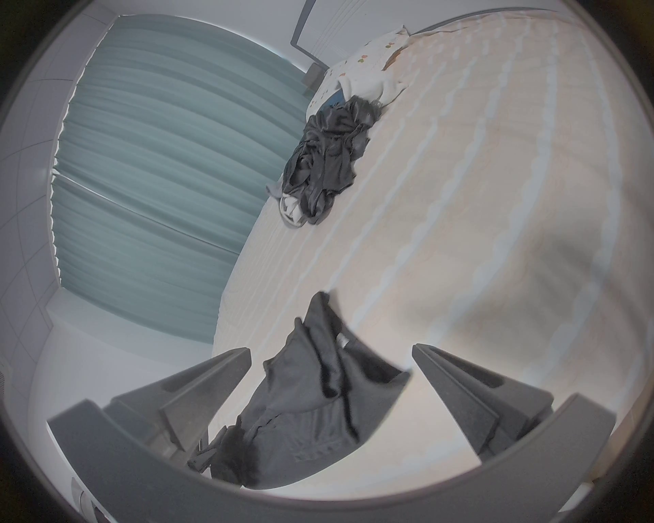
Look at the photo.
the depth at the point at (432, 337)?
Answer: 12.6 cm
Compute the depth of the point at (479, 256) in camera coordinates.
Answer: 11.6 cm
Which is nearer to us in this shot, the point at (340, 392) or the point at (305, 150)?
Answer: the point at (340, 392)
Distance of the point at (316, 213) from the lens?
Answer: 35.1 cm
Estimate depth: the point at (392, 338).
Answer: 15.5 cm
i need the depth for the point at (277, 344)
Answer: 32.6 cm
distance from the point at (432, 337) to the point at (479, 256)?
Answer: 7.7 cm
